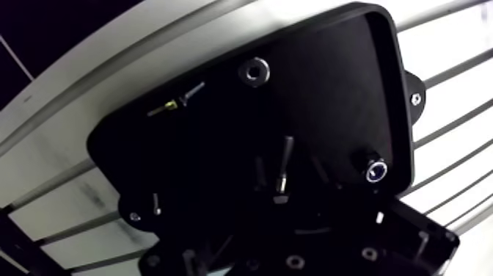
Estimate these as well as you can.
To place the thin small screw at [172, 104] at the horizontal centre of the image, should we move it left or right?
Right
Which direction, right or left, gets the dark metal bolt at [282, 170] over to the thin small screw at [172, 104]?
Left
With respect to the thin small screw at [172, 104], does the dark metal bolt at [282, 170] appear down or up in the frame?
Down
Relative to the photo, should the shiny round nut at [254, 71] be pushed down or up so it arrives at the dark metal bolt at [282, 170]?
Down
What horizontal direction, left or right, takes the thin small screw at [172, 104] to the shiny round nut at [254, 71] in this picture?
Right
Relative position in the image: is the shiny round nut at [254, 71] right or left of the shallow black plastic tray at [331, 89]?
Left
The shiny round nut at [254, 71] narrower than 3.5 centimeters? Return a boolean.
True
